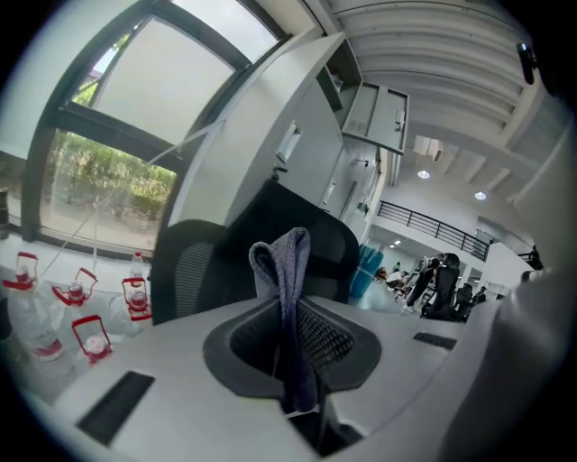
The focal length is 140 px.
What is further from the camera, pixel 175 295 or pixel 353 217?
pixel 353 217

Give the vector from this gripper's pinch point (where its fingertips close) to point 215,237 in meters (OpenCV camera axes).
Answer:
(-0.141, -0.037, 0.128)

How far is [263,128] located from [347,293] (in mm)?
565

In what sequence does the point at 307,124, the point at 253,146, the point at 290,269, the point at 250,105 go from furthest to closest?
the point at 250,105, the point at 307,124, the point at 253,146, the point at 290,269

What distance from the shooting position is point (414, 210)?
524.3 centimetres

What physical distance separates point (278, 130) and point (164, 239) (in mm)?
318

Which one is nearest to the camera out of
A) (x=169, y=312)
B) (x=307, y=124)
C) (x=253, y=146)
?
(x=169, y=312)

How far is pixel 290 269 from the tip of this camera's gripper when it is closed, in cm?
2.3

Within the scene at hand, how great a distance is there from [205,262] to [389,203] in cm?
803.3

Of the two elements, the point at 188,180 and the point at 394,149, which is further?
the point at 188,180

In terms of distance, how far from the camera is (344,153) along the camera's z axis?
55.4 centimetres

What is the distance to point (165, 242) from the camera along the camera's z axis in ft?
0.597

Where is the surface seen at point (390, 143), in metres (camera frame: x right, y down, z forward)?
(0.412, -0.339, 0.417)

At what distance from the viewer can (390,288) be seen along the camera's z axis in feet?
14.613

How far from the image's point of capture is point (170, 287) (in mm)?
183

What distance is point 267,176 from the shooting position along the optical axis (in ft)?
0.995

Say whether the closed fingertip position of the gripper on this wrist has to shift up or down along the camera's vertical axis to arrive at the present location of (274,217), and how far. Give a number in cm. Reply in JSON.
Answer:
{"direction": "up", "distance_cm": 7.6}

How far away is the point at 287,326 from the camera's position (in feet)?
0.319

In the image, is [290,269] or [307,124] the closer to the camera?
[290,269]

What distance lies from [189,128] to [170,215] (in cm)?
59.0

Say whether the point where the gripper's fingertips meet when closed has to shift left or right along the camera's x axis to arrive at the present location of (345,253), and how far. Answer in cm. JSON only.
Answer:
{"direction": "right", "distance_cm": 15.9}

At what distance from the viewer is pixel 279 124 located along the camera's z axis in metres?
0.269

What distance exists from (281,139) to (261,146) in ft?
0.211

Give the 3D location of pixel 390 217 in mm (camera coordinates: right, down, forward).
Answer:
(5232, -559, 5970)

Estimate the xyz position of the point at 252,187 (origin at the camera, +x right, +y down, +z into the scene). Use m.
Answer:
(-0.075, -0.091, 0.286)

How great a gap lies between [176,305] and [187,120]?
3.497 ft

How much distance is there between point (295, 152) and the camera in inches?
13.32
